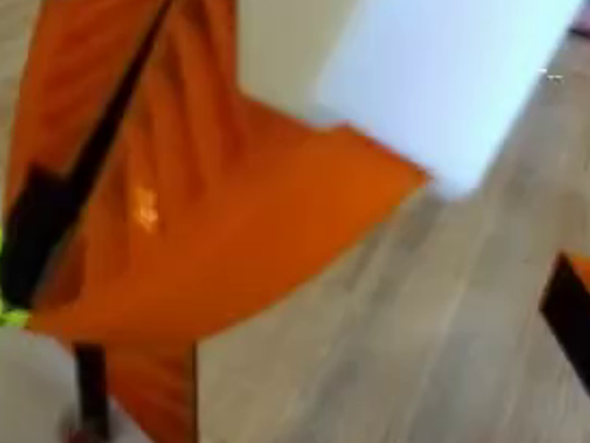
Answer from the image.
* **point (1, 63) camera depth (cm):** 61.8
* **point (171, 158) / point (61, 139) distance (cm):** 3.9
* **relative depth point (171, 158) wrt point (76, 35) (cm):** -3.2
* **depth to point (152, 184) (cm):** 12.7
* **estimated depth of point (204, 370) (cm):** 38.8
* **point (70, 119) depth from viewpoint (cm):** 15.2
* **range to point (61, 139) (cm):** 15.3
